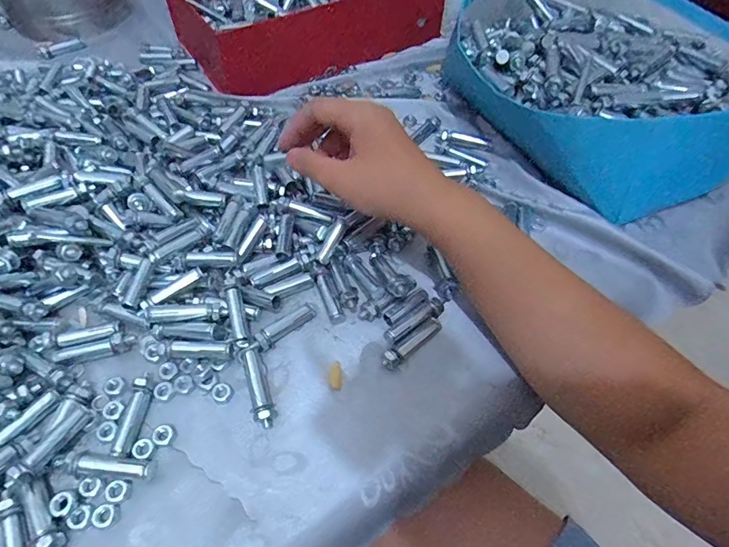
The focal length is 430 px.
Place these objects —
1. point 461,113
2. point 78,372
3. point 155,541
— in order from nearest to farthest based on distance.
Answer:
point 155,541
point 78,372
point 461,113

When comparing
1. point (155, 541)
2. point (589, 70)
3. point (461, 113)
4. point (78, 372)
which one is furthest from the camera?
point (461, 113)

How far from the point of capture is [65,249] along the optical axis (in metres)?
0.326

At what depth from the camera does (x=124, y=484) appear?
25.2cm

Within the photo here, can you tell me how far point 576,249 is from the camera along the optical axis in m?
0.390

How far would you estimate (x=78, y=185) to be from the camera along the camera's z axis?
35.3cm

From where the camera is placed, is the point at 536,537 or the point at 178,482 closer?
the point at 178,482

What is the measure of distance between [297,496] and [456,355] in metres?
0.145

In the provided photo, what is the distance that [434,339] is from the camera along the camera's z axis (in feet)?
1.055

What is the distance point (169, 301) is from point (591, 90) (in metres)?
0.384

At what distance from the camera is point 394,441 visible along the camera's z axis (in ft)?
0.907

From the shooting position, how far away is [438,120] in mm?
471

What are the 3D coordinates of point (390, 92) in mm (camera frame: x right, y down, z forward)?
(29, -204, 501)

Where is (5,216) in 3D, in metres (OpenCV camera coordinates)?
(-0.279, -0.043, 0.325)

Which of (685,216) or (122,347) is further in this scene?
(685,216)

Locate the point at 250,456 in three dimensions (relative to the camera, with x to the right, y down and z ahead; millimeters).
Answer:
(-73, 116, 265)

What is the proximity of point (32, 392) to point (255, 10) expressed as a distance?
0.446 meters

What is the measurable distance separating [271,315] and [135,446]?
0.125 meters

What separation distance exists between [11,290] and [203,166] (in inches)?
7.21

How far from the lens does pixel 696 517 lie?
0.832 ft

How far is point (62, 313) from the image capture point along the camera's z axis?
12.62 inches

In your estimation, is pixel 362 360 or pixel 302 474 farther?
pixel 362 360

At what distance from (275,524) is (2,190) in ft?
1.100
